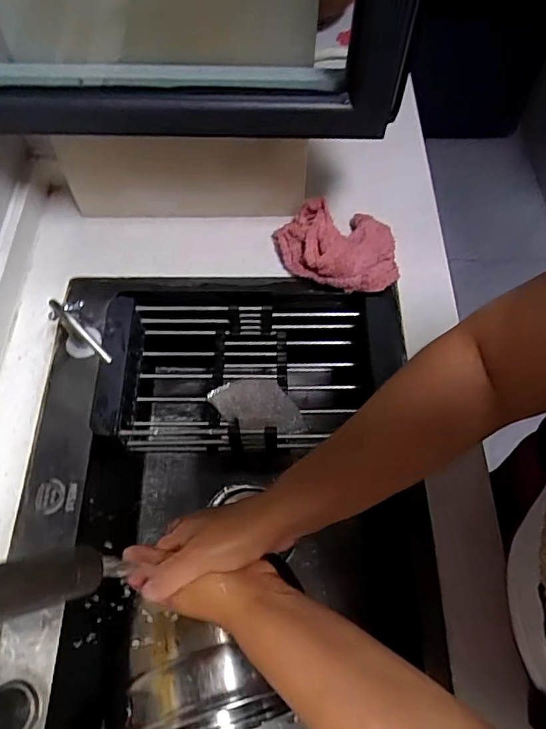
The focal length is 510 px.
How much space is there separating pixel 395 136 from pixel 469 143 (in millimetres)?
857

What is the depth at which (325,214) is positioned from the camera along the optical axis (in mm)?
679

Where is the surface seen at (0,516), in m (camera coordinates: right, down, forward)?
(-0.291, 0.162, 0.544)

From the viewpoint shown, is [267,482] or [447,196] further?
[447,196]

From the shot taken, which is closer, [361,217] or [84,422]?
[84,422]

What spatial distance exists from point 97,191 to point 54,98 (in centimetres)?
18.2

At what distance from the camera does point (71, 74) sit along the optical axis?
509mm

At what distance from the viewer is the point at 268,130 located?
20.99 inches

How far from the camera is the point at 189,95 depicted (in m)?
0.512

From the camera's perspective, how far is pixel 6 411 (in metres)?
0.595

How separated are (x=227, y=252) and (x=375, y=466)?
412 millimetres

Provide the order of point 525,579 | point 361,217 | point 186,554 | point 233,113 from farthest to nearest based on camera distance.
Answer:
point 361,217, point 233,113, point 525,579, point 186,554

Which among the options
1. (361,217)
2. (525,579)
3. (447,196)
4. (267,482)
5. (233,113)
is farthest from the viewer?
(447,196)

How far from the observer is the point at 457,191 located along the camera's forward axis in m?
1.484

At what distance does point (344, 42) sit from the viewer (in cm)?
82.1

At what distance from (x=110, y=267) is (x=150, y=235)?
7.2 centimetres

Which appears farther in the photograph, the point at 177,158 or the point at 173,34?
the point at 173,34

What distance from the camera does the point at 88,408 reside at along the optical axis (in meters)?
0.604

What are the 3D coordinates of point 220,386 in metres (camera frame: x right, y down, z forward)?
(-0.070, 0.030, 0.680)

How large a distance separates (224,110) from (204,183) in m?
0.158

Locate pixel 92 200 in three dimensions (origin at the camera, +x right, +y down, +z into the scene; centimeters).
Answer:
(-25.3, -23.0, 71.3)

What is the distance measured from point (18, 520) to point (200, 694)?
0.264 meters

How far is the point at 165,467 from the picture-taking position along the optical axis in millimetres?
764
